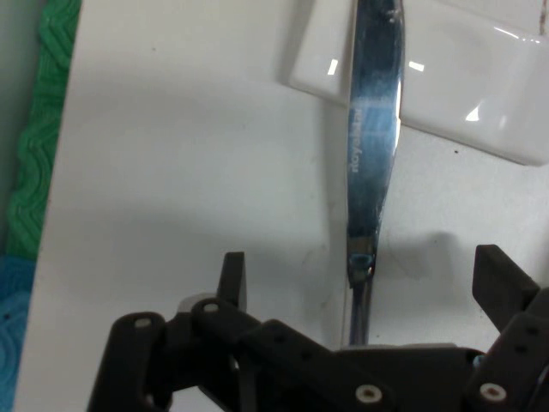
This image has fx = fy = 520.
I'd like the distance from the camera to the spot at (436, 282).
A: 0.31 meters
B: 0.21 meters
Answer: B
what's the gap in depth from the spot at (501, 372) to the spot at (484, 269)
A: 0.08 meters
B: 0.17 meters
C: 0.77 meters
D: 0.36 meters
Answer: A
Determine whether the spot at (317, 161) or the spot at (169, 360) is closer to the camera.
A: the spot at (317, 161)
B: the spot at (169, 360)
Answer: B
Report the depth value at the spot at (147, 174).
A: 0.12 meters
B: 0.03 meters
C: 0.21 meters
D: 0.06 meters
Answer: C
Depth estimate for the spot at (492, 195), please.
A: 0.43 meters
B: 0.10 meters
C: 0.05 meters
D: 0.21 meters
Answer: D
